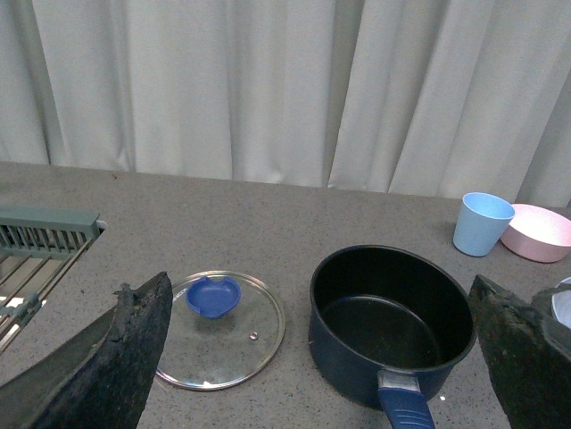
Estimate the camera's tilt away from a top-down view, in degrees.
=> 58
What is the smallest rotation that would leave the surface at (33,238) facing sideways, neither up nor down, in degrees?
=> 2
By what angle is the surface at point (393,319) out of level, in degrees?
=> 3
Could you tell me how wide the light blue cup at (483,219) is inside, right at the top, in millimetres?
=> 73
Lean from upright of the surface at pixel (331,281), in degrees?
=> 5
